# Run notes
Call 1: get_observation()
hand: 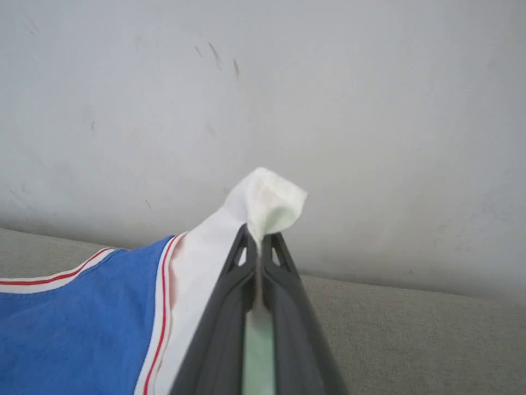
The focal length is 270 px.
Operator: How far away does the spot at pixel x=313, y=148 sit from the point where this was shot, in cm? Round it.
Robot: 27 centimetres
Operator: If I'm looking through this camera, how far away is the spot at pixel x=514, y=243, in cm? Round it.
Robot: 31 centimetres
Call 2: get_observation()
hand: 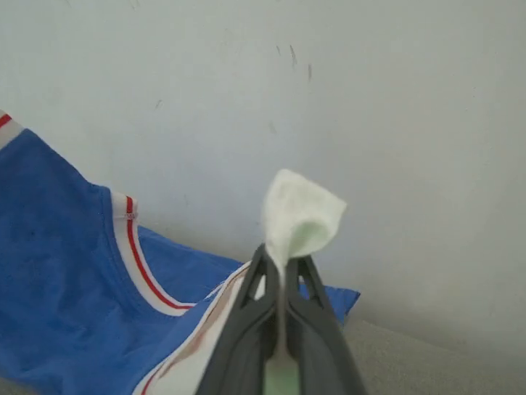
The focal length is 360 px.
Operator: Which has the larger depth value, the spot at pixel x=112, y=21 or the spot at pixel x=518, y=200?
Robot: the spot at pixel x=112, y=21
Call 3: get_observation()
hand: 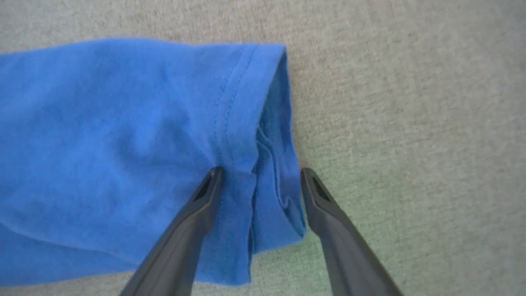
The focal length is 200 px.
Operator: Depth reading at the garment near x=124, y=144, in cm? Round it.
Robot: 10 centimetres
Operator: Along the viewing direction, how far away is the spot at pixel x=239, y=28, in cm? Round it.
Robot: 11 centimetres
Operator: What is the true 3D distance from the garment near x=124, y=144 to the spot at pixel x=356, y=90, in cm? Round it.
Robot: 12 centimetres
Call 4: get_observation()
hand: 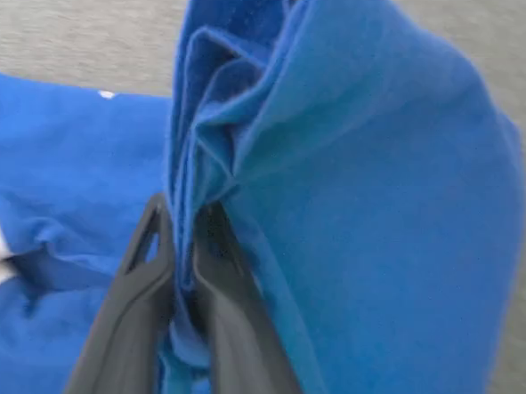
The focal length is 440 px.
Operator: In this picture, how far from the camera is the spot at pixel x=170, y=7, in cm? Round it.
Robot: 20 centimetres
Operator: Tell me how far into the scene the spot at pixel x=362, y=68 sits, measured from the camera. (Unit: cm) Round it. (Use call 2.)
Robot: 31 centimetres
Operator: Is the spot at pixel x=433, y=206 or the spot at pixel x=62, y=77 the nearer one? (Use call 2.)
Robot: the spot at pixel x=433, y=206
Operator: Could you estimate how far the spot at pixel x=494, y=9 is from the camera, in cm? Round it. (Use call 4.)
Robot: 20 centimetres
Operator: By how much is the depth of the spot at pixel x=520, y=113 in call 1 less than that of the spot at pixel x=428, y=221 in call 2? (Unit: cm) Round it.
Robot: 14 centimetres
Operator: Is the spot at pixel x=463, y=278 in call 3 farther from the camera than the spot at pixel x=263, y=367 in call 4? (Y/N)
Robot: Y
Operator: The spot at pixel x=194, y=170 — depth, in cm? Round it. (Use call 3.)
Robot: 10 centimetres
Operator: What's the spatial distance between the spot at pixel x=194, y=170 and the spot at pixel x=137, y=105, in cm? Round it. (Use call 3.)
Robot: 4 centimetres
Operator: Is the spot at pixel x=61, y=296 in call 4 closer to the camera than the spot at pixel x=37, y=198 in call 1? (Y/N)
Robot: Y
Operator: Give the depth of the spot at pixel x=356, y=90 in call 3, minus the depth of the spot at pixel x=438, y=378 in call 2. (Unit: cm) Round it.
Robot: -20 centimetres
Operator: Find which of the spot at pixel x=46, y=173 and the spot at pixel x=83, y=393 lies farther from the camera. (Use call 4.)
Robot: the spot at pixel x=46, y=173
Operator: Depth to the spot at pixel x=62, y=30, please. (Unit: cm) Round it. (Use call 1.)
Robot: 23 centimetres
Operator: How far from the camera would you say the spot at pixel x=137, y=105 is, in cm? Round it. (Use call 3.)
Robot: 10 centimetres
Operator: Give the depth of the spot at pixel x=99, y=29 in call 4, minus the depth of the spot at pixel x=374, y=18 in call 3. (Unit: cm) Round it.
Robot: 9 centimetres
